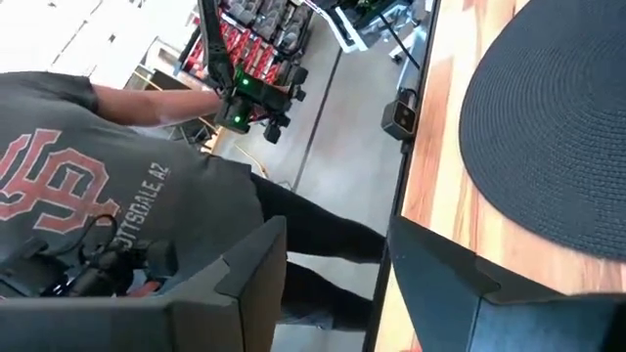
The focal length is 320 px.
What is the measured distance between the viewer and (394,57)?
208.9 cm

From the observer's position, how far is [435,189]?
0.41 metres

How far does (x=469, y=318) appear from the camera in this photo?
6.3 centimetres

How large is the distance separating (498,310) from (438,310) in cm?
2.2

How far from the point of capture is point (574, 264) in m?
0.26

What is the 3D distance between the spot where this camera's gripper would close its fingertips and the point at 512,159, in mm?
314

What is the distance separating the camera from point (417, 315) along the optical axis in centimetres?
8.6

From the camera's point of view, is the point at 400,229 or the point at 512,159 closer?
the point at 400,229

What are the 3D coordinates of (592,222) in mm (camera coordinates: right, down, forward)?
(233, 38, 261)

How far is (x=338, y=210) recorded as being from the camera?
1.86 m

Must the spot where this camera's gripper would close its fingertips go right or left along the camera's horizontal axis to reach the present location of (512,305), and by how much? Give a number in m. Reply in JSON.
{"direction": "right", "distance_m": 0.023}

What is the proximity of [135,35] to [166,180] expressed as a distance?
13.044ft

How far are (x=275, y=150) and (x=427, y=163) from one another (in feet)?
9.23

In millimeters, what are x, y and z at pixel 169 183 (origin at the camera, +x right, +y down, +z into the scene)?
(-249, 12, 562)

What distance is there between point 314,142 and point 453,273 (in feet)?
8.22

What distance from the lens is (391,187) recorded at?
1.59m

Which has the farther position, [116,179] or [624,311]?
[116,179]

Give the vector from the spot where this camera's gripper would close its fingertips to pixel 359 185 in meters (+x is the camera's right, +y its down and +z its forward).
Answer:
(0.268, 0.029, 1.704)

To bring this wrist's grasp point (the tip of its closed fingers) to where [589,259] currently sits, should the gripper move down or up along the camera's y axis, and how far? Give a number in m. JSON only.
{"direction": "down", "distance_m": 0.048}

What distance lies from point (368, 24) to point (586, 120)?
67.6 cm

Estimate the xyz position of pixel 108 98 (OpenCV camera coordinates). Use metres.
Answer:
(-0.386, -0.150, 0.602)

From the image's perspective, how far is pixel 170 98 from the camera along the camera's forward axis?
2.208ft

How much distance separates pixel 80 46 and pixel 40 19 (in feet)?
1.42

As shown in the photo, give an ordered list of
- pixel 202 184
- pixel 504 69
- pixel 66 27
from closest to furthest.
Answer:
1. pixel 504 69
2. pixel 202 184
3. pixel 66 27

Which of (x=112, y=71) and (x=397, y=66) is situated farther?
(x=112, y=71)

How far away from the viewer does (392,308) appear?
15.27 inches

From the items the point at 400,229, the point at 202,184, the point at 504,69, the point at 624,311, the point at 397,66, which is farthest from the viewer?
the point at 397,66
